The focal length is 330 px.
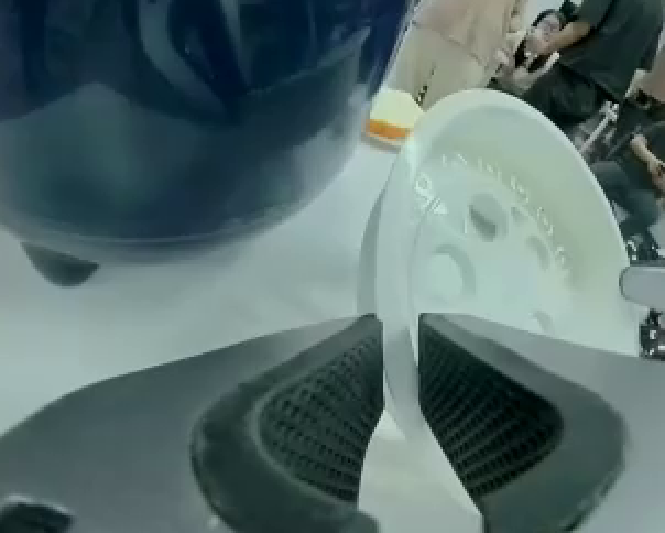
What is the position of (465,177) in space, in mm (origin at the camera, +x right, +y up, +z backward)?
(71, 45, -163)

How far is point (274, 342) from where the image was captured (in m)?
0.102

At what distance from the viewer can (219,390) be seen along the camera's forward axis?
7.9cm

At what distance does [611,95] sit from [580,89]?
0.505ft

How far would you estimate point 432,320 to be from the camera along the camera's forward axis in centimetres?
11.0

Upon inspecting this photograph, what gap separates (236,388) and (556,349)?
8.2 cm

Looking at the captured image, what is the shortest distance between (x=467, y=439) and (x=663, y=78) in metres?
5.337

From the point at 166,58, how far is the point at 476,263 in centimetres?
16.9

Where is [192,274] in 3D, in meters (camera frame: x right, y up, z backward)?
(-0.085, -0.007, -0.208)

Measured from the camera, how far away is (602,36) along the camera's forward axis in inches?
33.03

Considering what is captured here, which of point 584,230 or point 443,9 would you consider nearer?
point 584,230

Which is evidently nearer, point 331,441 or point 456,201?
point 331,441

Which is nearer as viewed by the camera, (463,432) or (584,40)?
(463,432)

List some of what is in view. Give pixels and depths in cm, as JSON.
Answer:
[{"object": "cooker", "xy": [164, 7], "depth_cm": 6.6}, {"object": "tray", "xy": [494, 232], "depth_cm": 17.6}]

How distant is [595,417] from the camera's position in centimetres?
5.7

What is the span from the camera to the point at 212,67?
0.088 m

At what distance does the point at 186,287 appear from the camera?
0.663 ft

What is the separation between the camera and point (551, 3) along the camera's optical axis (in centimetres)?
278.6
